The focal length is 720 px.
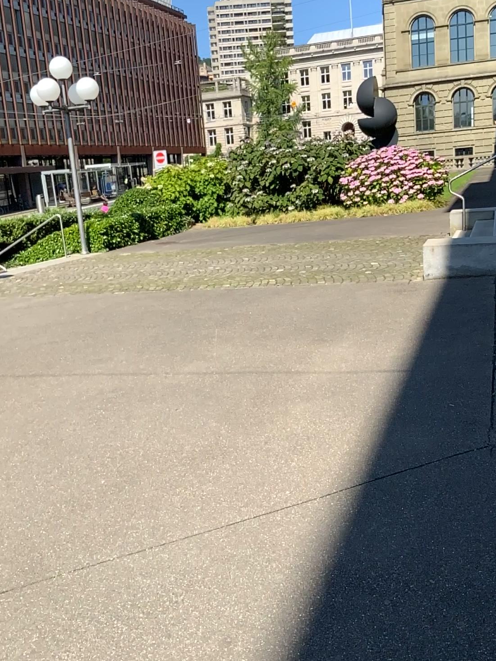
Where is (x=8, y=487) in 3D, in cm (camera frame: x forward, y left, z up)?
(373, 123, -81)

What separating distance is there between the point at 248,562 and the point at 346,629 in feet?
1.84

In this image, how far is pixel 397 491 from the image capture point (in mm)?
3328

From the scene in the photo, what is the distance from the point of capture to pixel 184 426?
4.43 meters

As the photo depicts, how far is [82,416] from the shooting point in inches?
189

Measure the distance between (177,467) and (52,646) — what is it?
142 centimetres

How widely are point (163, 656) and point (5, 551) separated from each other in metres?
1.04

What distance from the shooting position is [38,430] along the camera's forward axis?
181 inches

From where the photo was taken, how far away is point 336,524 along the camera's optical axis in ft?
10.1

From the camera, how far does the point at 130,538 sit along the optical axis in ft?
10.2

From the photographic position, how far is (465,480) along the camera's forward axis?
336 cm

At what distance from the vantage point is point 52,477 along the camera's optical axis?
3801 mm

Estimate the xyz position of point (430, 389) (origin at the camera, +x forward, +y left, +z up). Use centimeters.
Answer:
(465, -117, -38)

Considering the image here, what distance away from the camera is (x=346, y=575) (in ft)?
8.93

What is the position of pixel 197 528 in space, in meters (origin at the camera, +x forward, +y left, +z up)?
(3.16, 0.22, -0.86)

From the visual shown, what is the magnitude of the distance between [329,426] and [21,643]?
2174 mm
